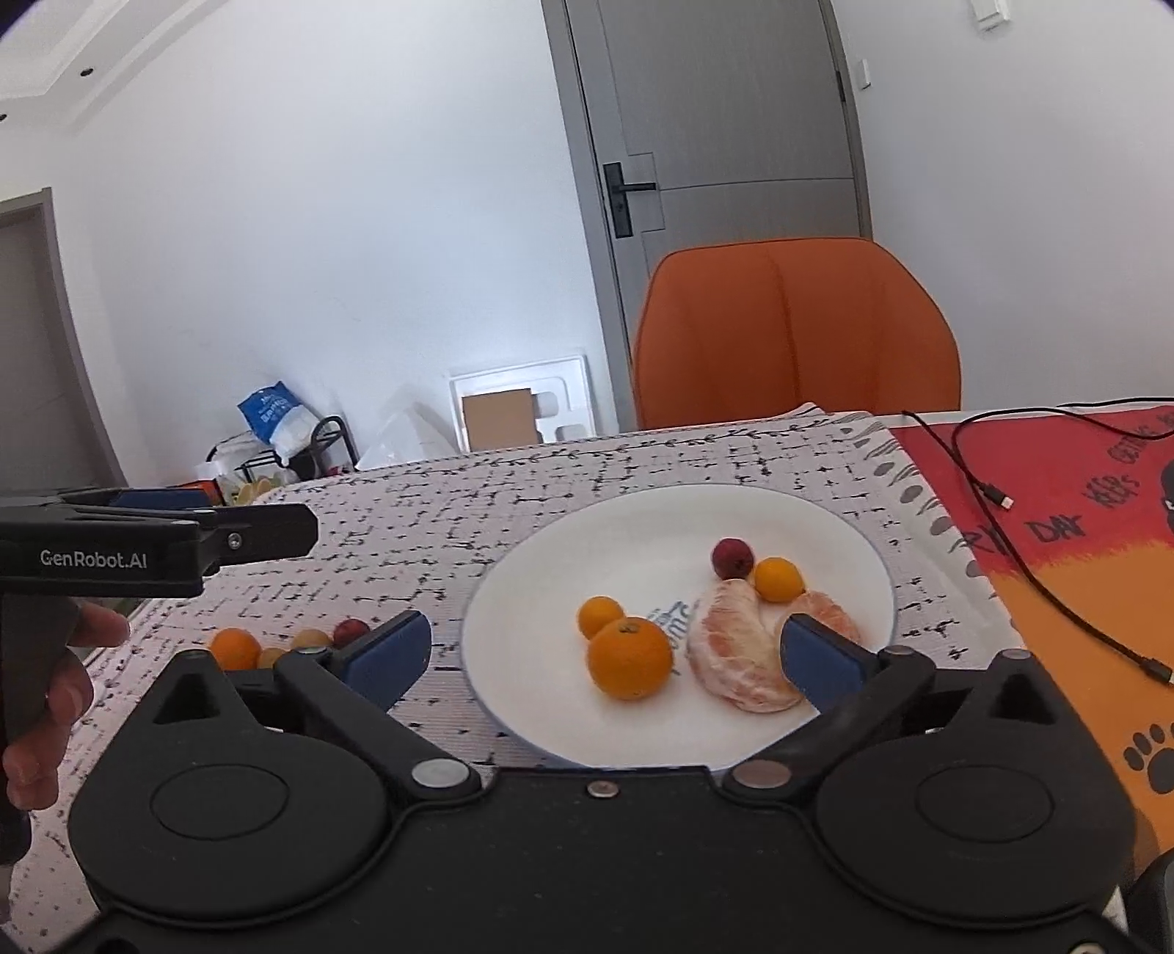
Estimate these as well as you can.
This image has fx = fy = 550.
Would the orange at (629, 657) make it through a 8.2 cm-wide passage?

Yes

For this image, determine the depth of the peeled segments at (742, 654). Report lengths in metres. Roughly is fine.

0.23

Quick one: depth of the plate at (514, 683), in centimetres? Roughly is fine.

24

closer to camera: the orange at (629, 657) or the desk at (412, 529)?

orange

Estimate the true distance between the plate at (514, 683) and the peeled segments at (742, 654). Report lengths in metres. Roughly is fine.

0.10

